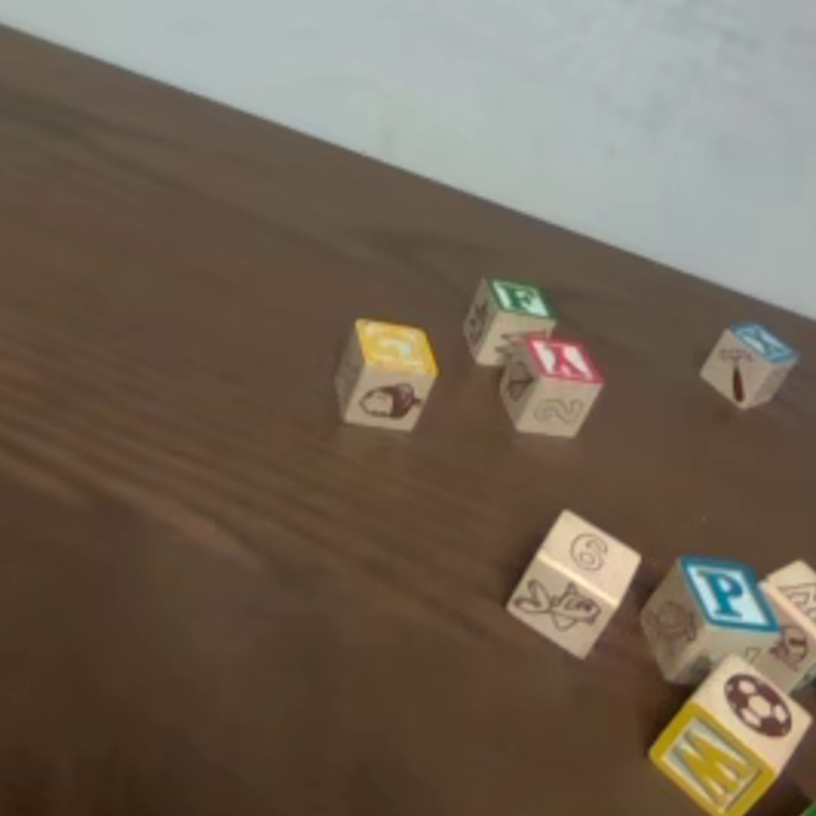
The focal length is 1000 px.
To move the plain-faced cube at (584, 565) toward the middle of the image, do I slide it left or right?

left

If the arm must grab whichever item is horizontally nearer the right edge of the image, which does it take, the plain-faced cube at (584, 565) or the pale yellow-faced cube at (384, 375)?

the plain-faced cube

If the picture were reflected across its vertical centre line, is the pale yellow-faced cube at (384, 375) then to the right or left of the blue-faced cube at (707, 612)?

right

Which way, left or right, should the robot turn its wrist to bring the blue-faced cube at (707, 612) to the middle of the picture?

right

